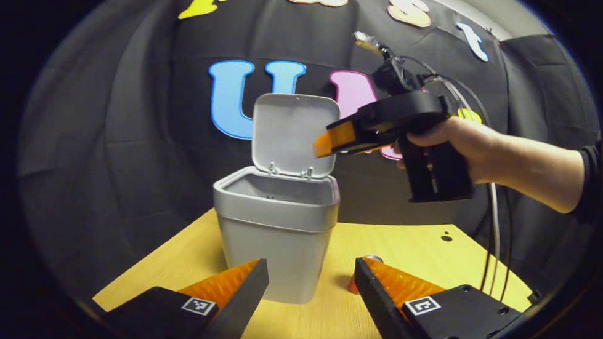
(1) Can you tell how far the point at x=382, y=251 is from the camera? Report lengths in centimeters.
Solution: 56.2 cm
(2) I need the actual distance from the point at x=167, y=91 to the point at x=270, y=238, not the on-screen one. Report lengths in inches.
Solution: 29.1 in
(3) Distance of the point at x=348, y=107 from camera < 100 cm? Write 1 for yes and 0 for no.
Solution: 1
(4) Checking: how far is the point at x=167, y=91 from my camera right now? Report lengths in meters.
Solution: 0.586 m
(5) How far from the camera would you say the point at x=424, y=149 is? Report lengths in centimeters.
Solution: 17.4 cm
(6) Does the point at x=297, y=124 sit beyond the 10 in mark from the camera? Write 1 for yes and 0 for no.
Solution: 1
